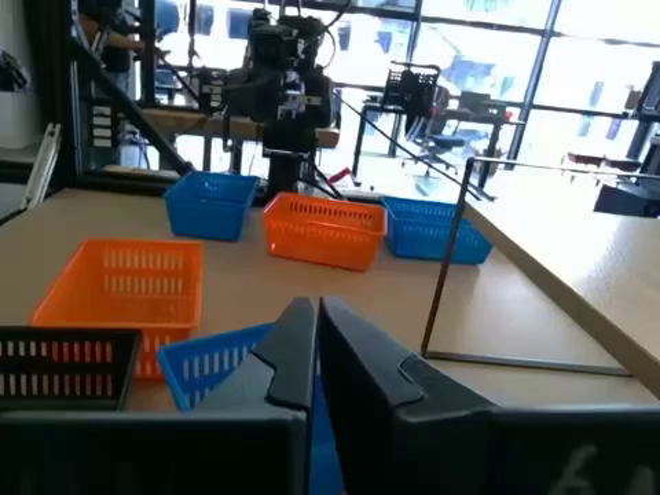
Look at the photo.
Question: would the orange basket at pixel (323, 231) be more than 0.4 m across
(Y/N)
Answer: N.

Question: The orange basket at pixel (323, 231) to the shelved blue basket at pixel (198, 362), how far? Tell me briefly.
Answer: Around 0.331 m, point to point.

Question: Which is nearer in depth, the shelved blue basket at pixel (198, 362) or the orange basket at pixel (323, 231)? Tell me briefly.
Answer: Closer: the shelved blue basket

